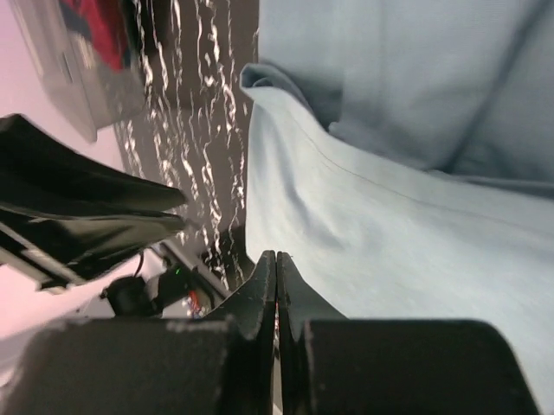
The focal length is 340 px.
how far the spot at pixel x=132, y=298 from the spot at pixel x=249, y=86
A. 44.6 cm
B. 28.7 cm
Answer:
A
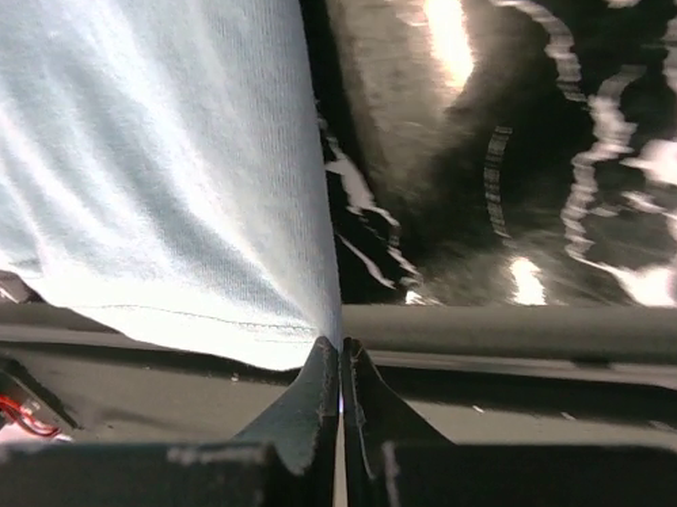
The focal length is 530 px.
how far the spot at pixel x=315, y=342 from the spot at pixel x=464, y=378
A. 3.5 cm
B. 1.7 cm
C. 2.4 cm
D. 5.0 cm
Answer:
D
